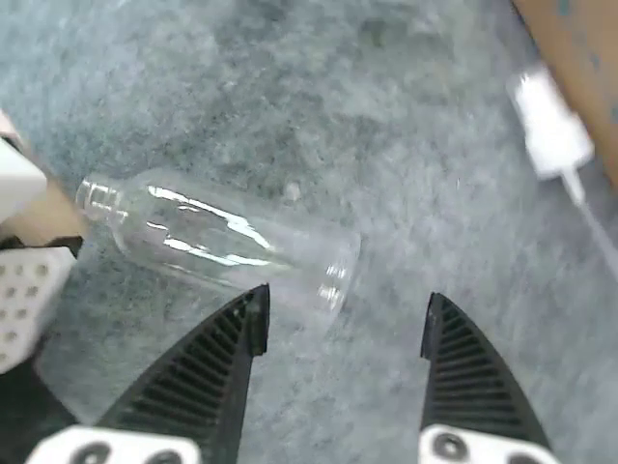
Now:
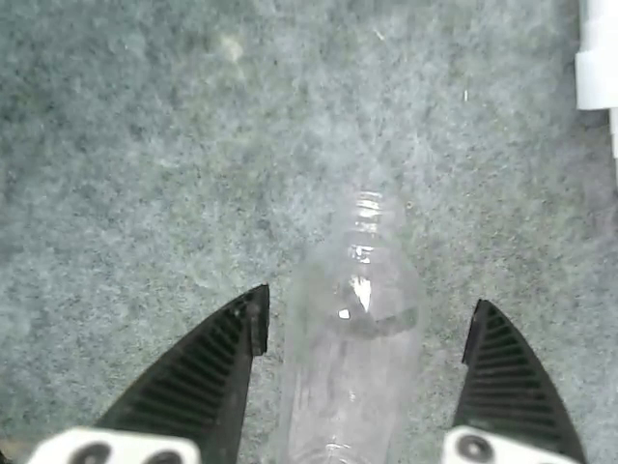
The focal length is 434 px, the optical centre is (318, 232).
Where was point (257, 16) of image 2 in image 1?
[305, 173]
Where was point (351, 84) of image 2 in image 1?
[376, 197]
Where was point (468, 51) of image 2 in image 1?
[450, 156]
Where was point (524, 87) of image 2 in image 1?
[497, 168]
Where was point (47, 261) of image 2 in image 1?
hidden
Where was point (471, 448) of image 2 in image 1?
on the gripper
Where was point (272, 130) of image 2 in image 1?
[330, 241]
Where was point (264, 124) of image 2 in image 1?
[324, 238]
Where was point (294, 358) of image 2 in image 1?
[385, 408]
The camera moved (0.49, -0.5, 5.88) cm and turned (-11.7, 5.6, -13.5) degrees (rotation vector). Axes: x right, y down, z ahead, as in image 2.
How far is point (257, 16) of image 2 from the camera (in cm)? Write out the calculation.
In image 1: (305, 173)
Lens distortion: small
Corrected for the turn = (305, 173) rotated by (11.7, -5.6, 13.5) degrees = (287, 72)
Disparity in y = 72 − 16 = 56 px
Pixels from centre = 72 − 232 = -160 px
Depth = (focal length × move down − pixels from centre × move ahead) ÷ disparity = (434 × (-0.5) − (-160) × 5.88) ÷ 56 = (-217 − (-940.8)) ÷ 56 = 723.8 ÷ 56 = 12.9 cm
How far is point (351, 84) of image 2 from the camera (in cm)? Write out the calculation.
In image 1: (376, 197)
Lens distortion: small
Corrected for the turn = (376, 197) rotated by (11.7, -5.6, 13.5) degrees = (352, 117)
Disparity in y = 117 − 84 = 33 px
Pixels from centre = 117 − 232 = -115 px
Depth = (focal length × move down − pixels from centre × move ahead) ÷ disparity = (434 × (-0.5) − (-115) × 5.88) ÷ 33 = (-217 − (-676.2)) ÷ 33 = 459.2 ÷ 33 = 13.9 cm
